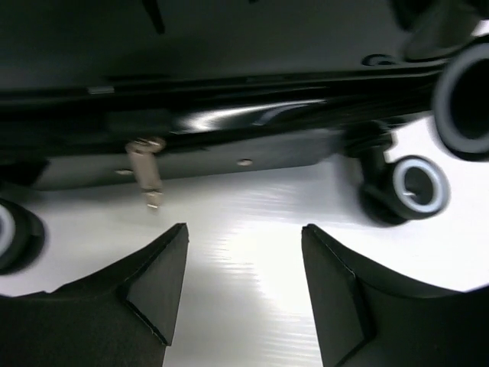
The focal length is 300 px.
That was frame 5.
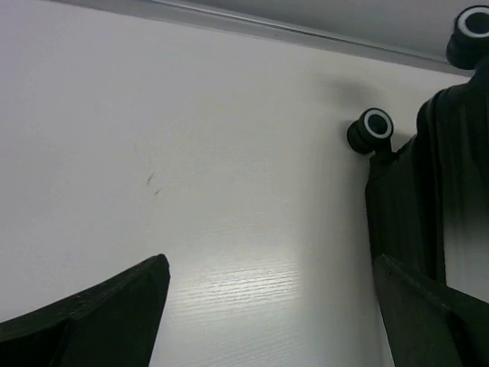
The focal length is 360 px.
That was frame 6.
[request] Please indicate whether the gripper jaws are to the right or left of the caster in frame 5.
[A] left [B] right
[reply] B
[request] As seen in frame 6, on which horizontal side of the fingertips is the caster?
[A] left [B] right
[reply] B
